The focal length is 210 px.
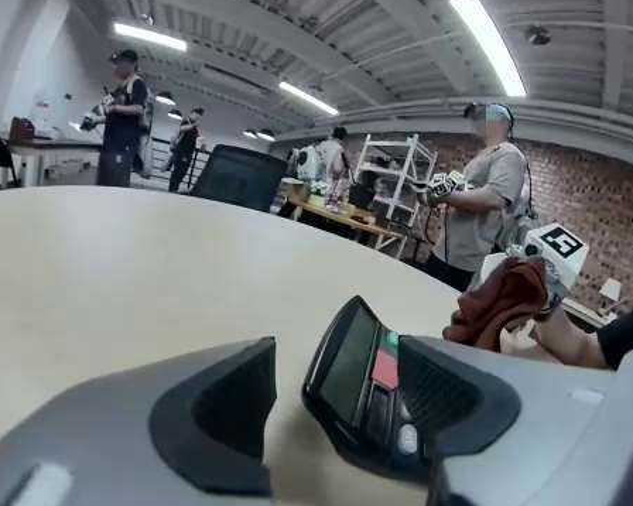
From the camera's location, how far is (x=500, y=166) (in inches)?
26.09

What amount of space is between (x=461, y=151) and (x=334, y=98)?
290.3cm

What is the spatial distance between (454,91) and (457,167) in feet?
4.198

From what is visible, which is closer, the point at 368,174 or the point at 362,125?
the point at 368,174

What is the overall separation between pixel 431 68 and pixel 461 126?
96.3 cm

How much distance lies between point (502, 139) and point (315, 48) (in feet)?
10.096

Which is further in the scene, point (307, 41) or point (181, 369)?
point (307, 41)

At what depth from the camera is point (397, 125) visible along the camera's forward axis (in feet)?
11.120

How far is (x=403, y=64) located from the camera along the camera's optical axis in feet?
7.474

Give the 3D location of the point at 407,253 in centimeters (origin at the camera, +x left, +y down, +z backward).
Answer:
(-136.4, 2.2, -302.3)

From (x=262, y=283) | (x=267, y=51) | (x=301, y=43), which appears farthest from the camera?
(x=267, y=51)

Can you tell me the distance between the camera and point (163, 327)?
0.168 metres

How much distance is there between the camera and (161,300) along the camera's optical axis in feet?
0.641

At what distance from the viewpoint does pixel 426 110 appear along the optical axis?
8.882 feet

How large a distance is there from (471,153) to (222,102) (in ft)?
17.673

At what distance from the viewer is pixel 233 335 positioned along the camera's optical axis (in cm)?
19.7

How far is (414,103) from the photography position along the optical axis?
8.692ft

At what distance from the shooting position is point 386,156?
334.4 centimetres

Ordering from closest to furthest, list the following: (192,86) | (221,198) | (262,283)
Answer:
(262,283) < (221,198) < (192,86)

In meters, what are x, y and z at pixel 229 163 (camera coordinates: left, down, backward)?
(0.508, -0.509, -1.131)

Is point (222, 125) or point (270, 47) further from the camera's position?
point (222, 125)

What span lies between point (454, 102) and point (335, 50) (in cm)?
196.1

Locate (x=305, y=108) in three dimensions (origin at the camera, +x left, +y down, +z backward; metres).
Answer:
(0.310, -3.488, -4.498)
